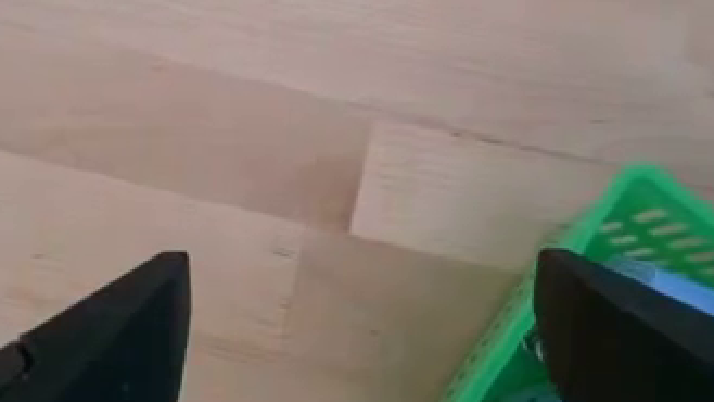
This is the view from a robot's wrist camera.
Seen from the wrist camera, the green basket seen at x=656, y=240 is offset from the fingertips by 0.104 meters to the right.
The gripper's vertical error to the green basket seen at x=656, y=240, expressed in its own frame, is 0.049 meters down.
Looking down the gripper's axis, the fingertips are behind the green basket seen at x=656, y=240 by 0.112 meters.
